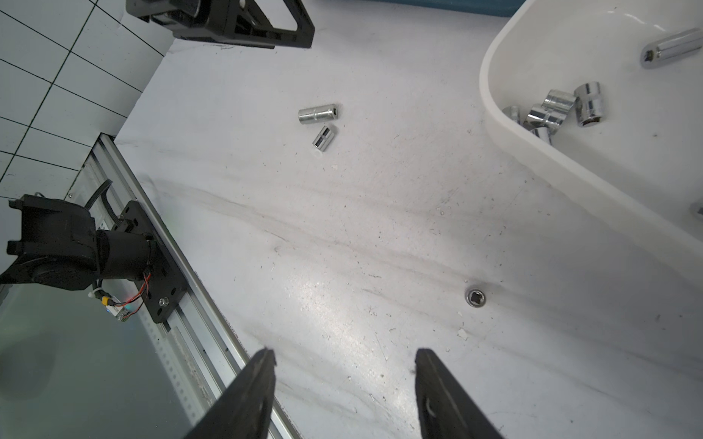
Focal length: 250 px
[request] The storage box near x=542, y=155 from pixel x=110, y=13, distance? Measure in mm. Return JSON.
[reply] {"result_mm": 662}
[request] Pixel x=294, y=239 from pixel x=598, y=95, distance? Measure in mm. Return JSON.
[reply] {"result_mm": 308}
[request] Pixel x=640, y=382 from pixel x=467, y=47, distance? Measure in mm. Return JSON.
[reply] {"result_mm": 298}
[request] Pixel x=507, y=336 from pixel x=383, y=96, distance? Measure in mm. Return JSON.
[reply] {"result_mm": 253}
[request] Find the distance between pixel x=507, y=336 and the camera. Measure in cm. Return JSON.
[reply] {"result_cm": 21.4}
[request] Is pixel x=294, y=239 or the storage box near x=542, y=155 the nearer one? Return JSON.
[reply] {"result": "storage box near x=542, y=155"}
